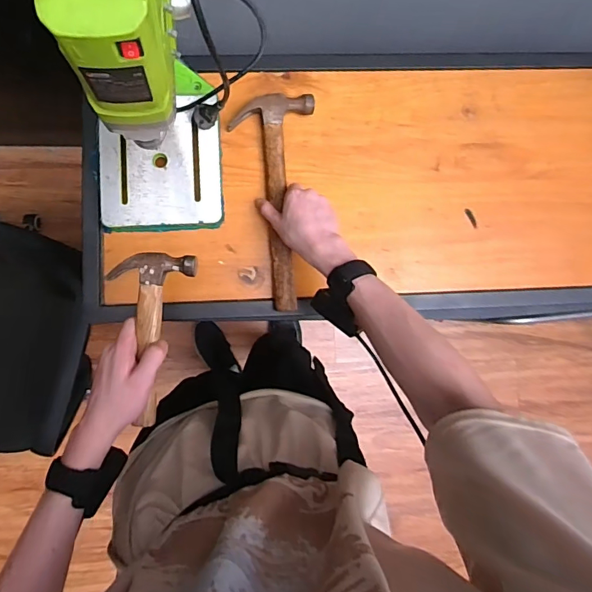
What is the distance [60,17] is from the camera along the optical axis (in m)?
0.229

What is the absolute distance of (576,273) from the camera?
722 millimetres

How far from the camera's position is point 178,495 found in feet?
1.620

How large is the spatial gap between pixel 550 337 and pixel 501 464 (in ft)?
4.369

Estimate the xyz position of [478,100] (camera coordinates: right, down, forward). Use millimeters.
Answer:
(282, -311, 716)

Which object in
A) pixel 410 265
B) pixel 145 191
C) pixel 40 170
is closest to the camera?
pixel 145 191

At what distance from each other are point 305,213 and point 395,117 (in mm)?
235

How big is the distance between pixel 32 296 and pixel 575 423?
1.639 meters

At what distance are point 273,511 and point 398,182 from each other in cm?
48.9

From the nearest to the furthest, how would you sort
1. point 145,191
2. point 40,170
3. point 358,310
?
point 358,310, point 145,191, point 40,170

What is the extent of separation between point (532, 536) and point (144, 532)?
14.01 inches

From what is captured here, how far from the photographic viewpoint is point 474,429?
0.392 metres

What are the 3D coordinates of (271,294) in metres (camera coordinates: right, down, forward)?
(-0.039, -0.006, 0.655)

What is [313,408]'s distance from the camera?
2.023 ft

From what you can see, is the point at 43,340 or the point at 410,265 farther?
the point at 43,340

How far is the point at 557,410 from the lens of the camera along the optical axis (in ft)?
5.264

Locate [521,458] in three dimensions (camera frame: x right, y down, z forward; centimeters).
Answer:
(16.0, 11.4, 36.8)

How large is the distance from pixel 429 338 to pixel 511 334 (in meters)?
1.228

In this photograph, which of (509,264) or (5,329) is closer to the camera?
(509,264)

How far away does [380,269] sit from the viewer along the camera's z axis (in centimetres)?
68.4

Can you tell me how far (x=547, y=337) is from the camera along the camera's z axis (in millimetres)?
1543

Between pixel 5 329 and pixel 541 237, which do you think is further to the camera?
pixel 5 329

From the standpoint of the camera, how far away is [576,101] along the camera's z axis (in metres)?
0.732
